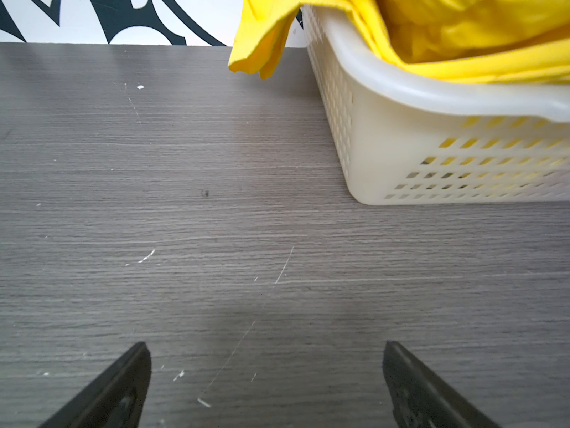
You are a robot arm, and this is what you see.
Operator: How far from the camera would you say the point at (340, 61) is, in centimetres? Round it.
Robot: approx. 10 cm
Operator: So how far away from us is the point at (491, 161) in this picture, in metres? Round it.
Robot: approx. 0.14 m
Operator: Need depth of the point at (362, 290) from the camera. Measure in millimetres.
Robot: approx. 152 mm
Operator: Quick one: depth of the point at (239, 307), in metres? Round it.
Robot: approx. 0.14 m
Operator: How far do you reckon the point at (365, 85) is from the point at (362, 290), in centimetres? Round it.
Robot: approx. 11 cm
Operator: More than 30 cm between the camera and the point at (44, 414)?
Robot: no
